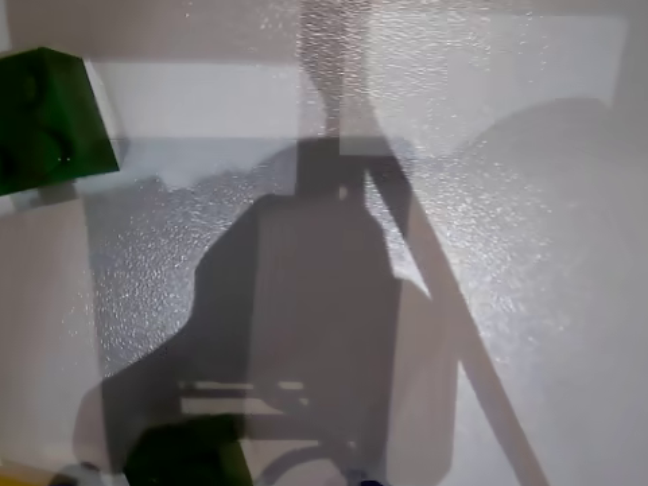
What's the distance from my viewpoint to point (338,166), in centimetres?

7.5 centimetres

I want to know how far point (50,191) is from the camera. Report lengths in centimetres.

7.8 centimetres

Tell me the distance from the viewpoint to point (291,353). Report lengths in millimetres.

84 millimetres

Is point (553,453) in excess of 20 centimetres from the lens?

no

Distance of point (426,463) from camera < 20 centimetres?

yes

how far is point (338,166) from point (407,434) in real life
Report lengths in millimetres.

51 millimetres

